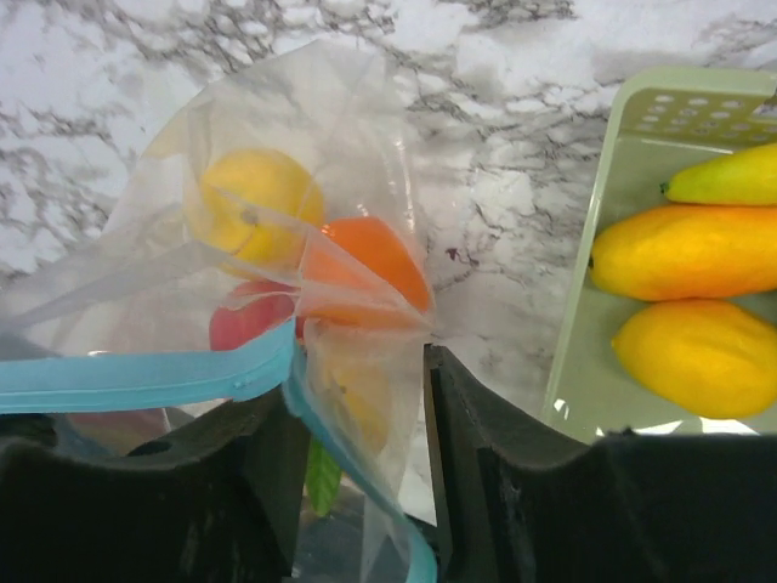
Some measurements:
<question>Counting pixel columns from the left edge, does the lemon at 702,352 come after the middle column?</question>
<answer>yes</answer>
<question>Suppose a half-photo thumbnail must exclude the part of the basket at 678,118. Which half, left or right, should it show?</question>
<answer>left</answer>
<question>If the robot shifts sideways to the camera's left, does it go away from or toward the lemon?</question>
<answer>away from</answer>
